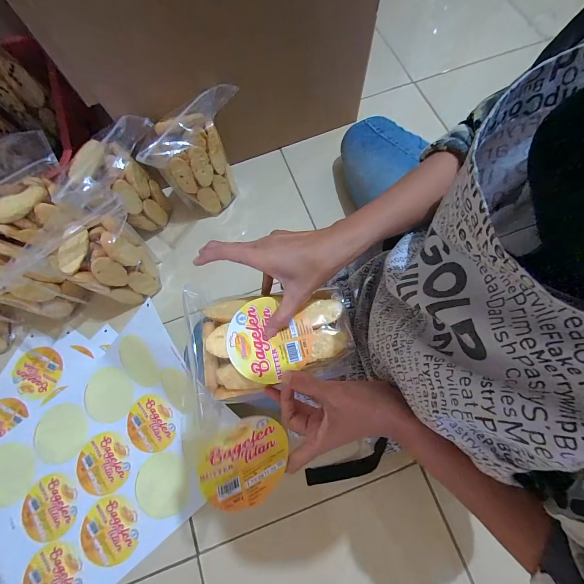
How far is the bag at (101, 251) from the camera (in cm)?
52.4
